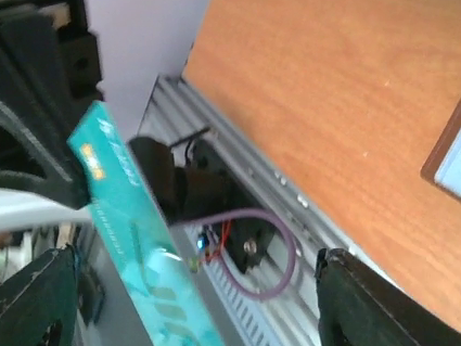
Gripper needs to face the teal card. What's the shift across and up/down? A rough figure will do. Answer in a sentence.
Slide 3 mm left and 31 mm down.
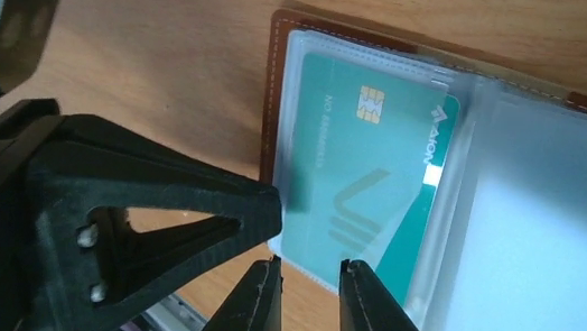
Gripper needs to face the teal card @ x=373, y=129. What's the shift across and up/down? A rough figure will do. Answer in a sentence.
Slide 20 mm right and 11 mm up.
